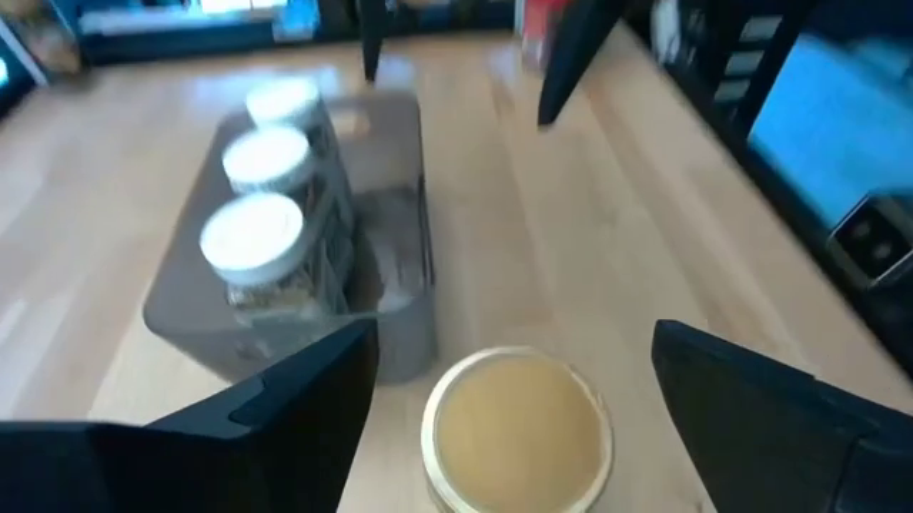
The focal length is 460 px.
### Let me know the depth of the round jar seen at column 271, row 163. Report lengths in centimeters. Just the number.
23.2

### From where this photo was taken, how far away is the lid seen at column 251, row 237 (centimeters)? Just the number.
19.8

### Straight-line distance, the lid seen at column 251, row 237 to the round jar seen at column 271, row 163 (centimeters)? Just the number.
5.2

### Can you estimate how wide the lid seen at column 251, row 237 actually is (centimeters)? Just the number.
4.4

